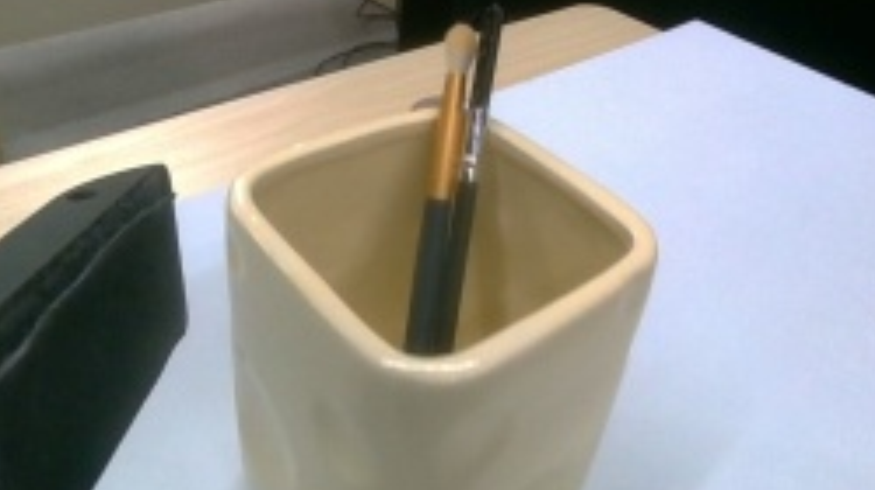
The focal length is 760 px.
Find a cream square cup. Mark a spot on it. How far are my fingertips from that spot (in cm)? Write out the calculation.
Where the fingertips would meet: at (525, 187), depth ≈ 11.2 cm
Cream square cup: at (414, 453), depth ≈ 14.6 cm
Forward = object depth − fingertip depth = 14.6 − 11.2 = 3.4 cm
Right of the fingertips ≈ -1.8 cm
Down from the fingertips ≈ 5.4 cm
Distance = √(forward² + right² + down²) = √(3.4² + (-1.8)² + 5.4²) = 6.6 cm
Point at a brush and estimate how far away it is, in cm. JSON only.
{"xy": [432, 260], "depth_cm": 20.7}
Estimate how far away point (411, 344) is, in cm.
20.5
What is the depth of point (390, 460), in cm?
14.9
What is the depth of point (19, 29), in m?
1.29
